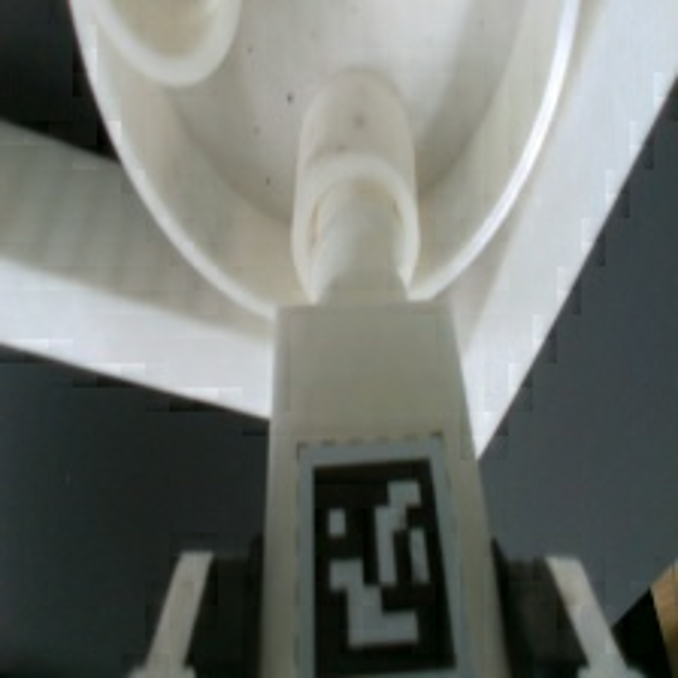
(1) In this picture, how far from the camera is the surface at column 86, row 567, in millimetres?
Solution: The depth is 262mm.
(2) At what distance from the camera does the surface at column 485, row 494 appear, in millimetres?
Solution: The surface at column 485, row 494 sits about 230mm away.
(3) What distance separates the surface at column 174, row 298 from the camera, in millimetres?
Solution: The camera is 133mm from the surface at column 174, row 298.
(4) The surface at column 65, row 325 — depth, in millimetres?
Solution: Its depth is about 136mm.
